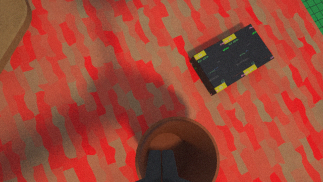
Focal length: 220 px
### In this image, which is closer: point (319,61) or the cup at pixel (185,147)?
the cup at pixel (185,147)

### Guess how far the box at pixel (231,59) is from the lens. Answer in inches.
12.8 in

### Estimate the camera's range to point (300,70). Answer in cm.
36.4 cm

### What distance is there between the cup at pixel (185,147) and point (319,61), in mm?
276 mm

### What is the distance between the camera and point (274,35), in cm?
37.2 cm

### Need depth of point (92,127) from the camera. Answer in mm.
313 mm

